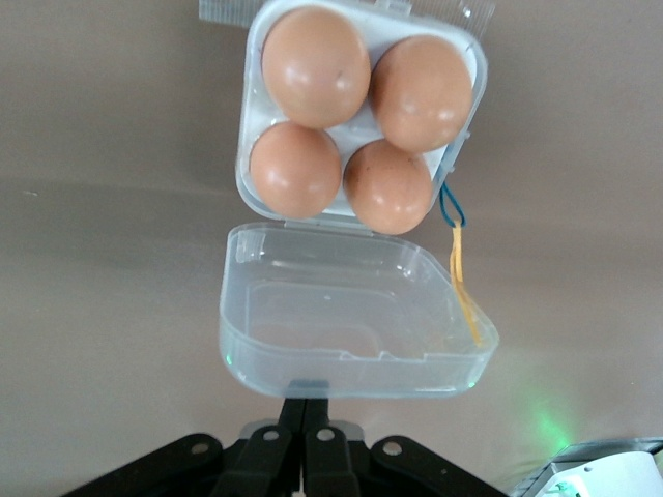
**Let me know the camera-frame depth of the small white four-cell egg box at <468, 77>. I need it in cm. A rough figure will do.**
16 centimetres.

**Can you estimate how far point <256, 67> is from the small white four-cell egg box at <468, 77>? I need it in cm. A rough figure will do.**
9 centimetres.

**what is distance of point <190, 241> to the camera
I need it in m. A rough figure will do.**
0.25 metres.

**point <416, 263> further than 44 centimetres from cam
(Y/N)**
N.

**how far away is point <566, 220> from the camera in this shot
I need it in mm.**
281 millimetres.

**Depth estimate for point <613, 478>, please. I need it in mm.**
572 millimetres.

